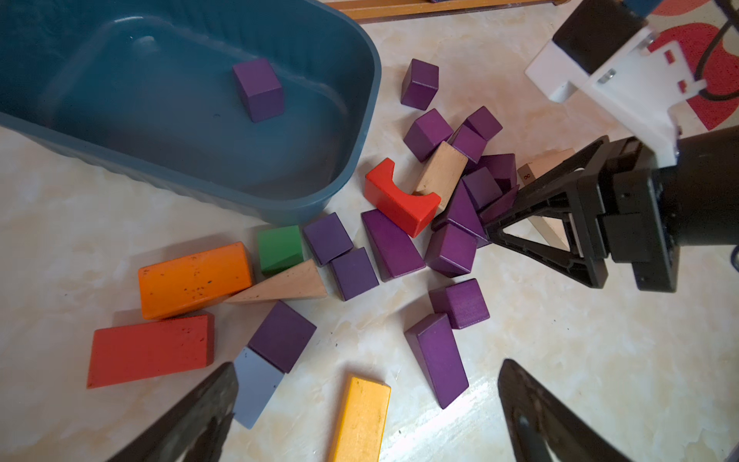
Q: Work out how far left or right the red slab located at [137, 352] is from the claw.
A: 13.4 centimeters left
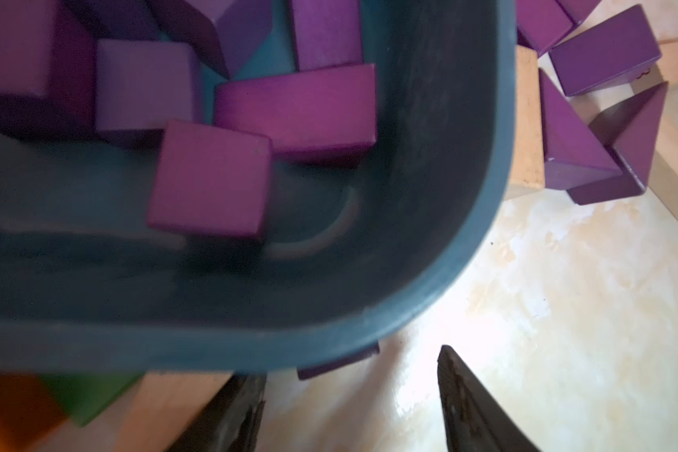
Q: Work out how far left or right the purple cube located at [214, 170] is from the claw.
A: 3.9 centimeters left
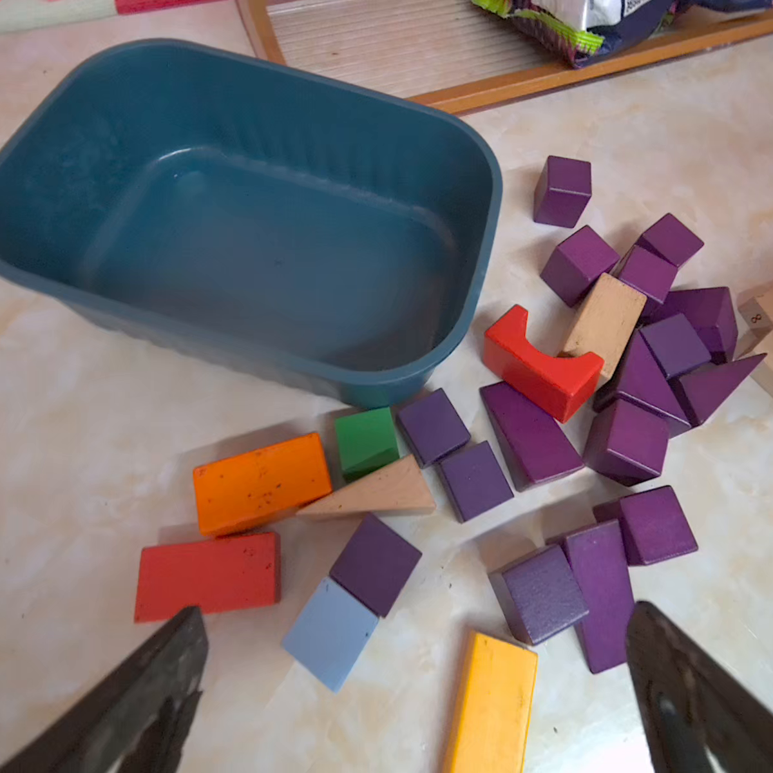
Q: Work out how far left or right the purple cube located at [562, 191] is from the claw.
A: 9.7 centimeters right
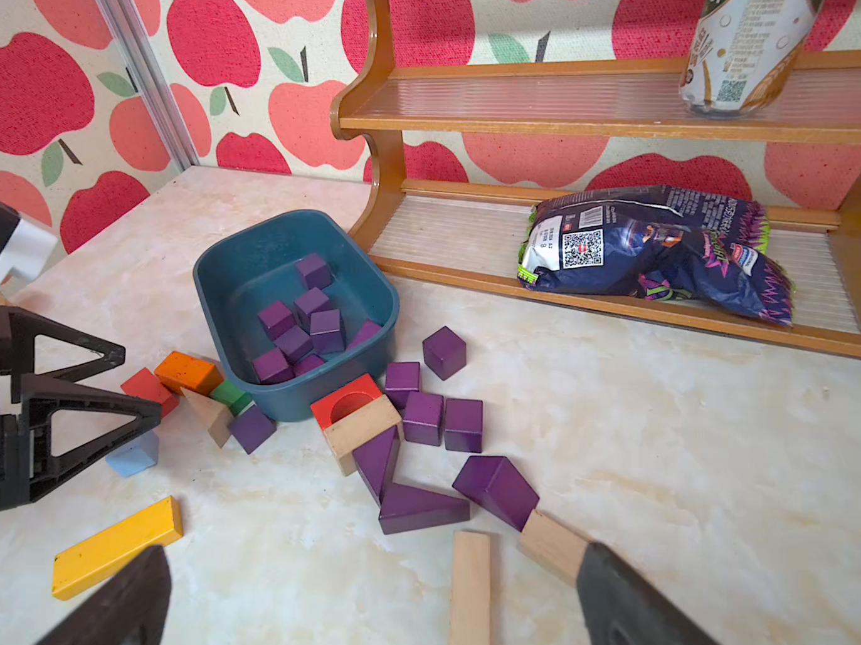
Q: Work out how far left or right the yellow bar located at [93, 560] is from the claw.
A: 21.0 centimeters left
